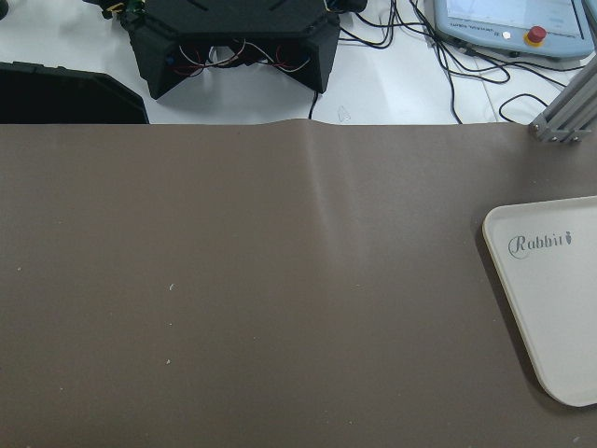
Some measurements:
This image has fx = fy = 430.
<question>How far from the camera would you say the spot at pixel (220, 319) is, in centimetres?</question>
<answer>The camera is 42.3 centimetres from the spot at pixel (220, 319).</answer>
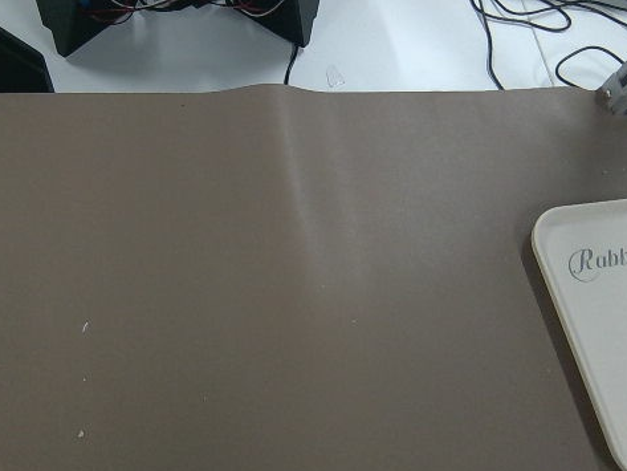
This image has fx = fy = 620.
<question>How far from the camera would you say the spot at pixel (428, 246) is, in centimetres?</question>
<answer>The camera is 49.3 centimetres from the spot at pixel (428, 246).</answer>
